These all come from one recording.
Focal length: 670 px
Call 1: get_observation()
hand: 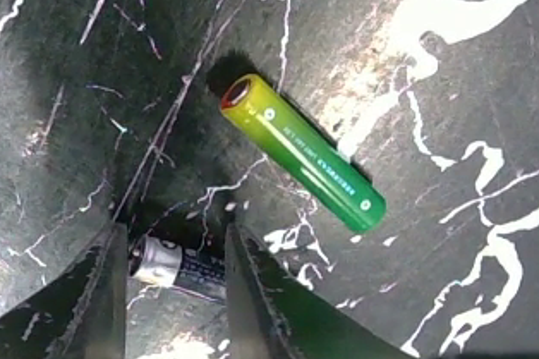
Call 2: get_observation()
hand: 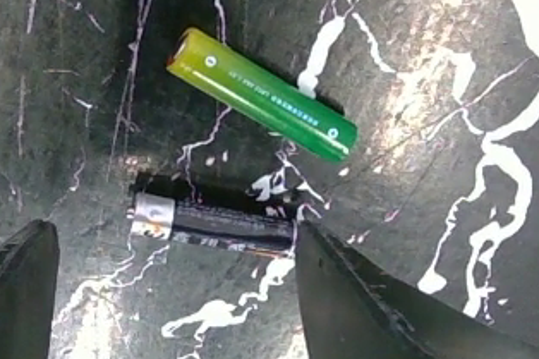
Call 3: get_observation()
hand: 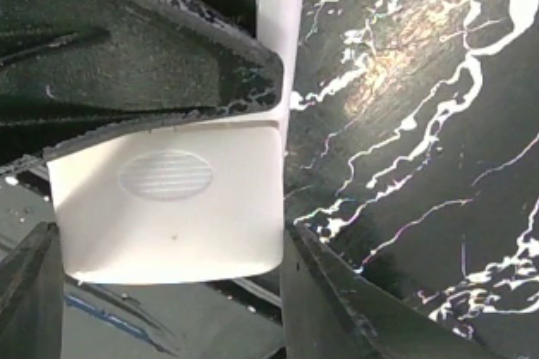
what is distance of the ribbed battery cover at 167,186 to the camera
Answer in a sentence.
It's 5.6 inches away.
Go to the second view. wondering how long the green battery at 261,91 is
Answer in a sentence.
It measures roughly 1.7 inches.
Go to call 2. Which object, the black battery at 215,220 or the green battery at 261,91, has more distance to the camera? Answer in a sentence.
That's the black battery.
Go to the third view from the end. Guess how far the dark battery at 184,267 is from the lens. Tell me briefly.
Somewhere near 6.1 inches.
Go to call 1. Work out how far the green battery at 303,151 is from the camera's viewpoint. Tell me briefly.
Roughly 5.3 inches from the viewpoint.
